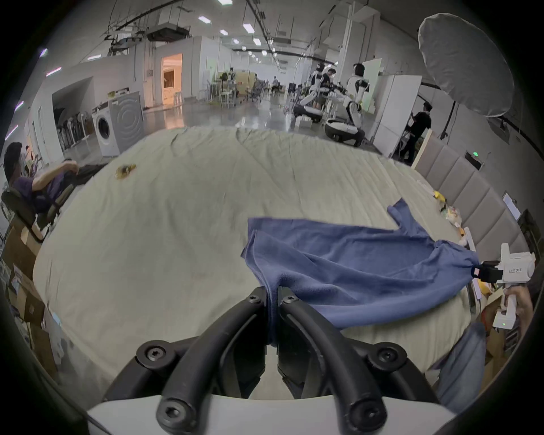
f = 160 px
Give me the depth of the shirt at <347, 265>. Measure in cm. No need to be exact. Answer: 30 cm
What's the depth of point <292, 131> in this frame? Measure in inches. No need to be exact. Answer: 105 in
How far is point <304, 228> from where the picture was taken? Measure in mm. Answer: 358 mm
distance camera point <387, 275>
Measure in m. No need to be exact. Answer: 0.29 m
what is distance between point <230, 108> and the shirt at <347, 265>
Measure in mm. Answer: 4999 mm
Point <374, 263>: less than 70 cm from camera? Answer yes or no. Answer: Yes
